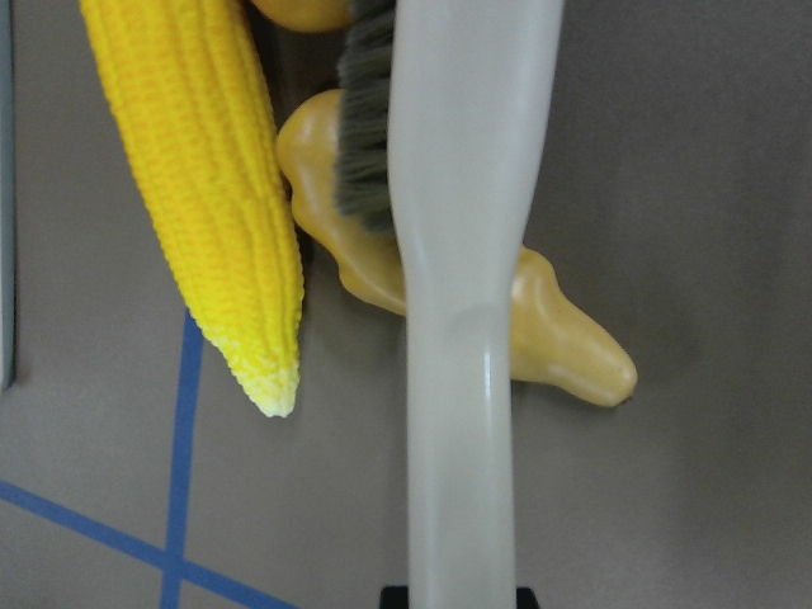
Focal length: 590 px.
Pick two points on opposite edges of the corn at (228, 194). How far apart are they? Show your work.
Actual size: about 4.7 cm
Opposite edges: (151, 217), (279, 179)
Size in pixels = sqrt((279 - 151)^2 + (217 - 179)^2) = 134 px
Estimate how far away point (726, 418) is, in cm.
17.9
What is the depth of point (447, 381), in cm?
10.9
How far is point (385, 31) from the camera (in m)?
0.126
